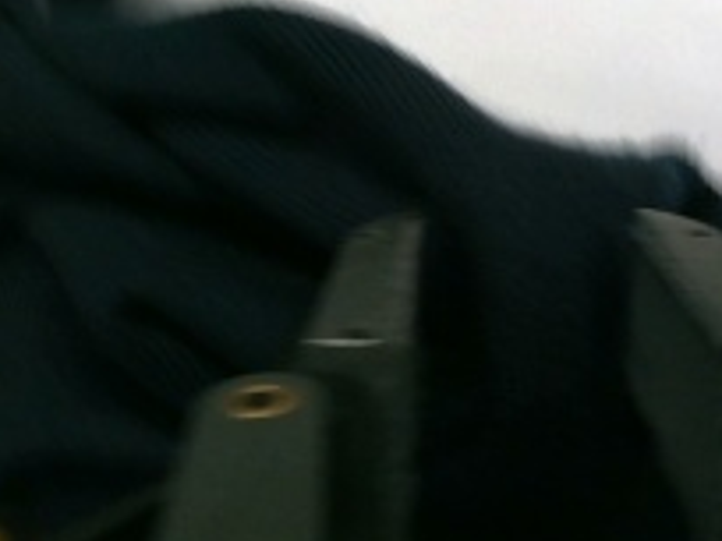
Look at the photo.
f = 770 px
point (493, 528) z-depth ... 12.6 centimetres.
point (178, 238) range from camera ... 17.9 centimetres.
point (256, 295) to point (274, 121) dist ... 3.8 centimetres.
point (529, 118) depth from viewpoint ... 19.0 centimetres.
